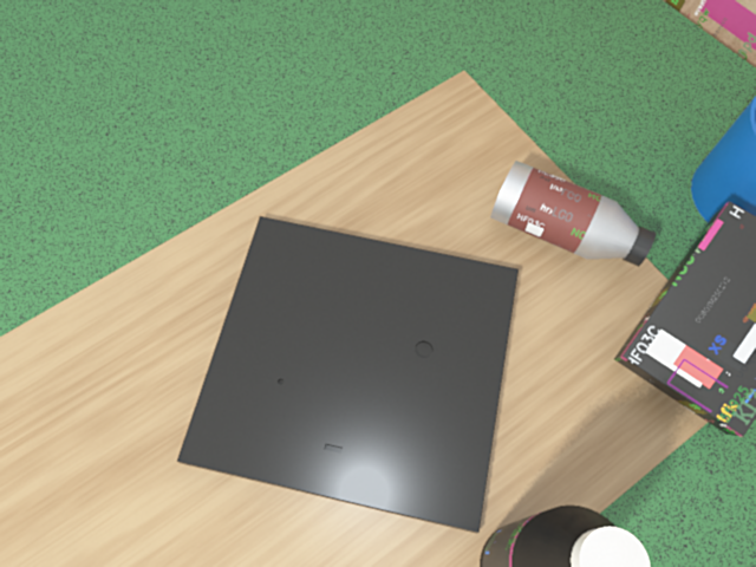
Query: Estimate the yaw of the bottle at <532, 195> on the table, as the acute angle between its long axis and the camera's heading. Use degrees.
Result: ~65 deg
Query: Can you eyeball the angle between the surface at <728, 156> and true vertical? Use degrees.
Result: ~0 deg
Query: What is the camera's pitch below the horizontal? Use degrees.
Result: ~66 deg
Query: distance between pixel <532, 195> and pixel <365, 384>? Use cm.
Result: ~19.5 cm
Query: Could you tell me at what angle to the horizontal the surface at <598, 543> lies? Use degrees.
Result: ~0 deg
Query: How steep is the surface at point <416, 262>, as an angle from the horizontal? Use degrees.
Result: ~0 deg
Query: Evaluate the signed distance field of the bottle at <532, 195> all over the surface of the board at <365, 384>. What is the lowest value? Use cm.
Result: ~3.0 cm
